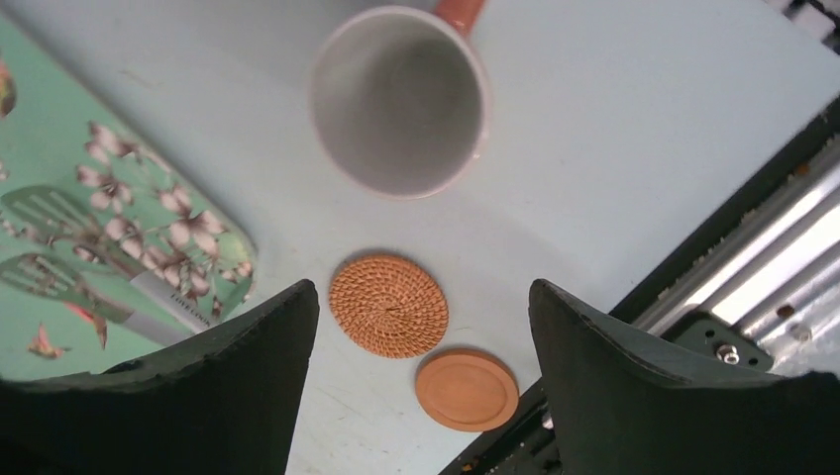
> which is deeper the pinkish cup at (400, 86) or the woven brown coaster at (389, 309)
The woven brown coaster
